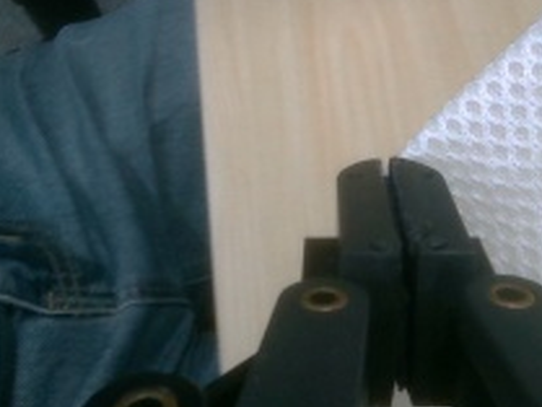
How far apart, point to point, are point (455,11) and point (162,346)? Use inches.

7.9

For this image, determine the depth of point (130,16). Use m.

0.320

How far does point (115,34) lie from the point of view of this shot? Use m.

0.317

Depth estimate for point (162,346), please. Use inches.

11.0

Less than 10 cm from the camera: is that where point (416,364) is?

yes

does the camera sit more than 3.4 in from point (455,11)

yes

